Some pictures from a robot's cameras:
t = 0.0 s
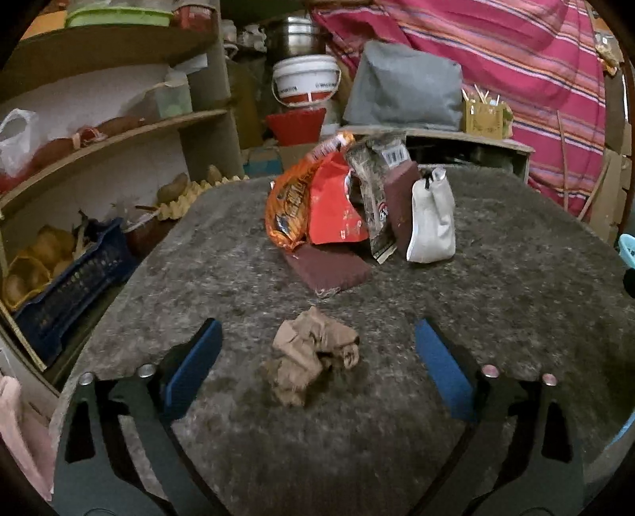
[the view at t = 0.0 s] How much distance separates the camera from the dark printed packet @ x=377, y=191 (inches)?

about 8.3 inches

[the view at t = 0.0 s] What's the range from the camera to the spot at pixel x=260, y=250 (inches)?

about 10.9 inches

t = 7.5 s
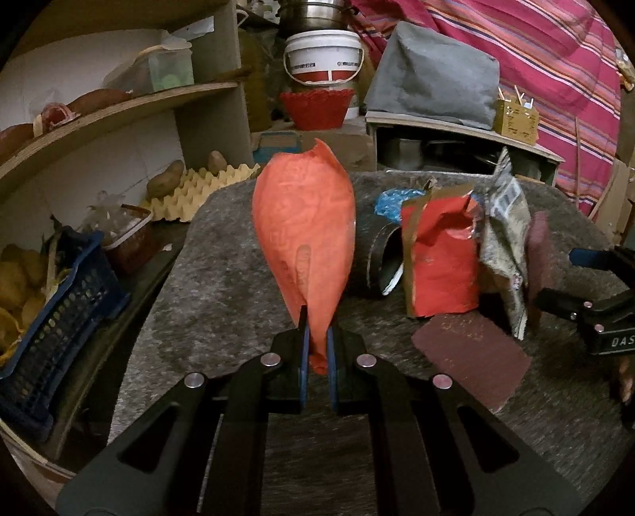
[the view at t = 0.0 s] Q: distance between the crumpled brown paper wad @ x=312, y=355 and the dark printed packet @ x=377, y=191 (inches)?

about 5.9 inches

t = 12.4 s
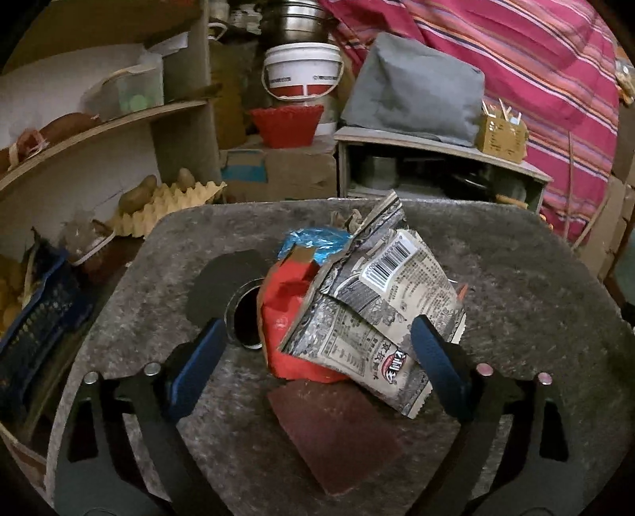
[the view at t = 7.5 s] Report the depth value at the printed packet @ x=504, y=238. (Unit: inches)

about 4.9 inches

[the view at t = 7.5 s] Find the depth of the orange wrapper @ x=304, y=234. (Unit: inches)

about 4.2 inches

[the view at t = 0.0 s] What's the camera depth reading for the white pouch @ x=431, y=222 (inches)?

about 8.1 inches

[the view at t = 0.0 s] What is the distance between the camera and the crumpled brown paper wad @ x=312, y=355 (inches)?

about 5.1 inches

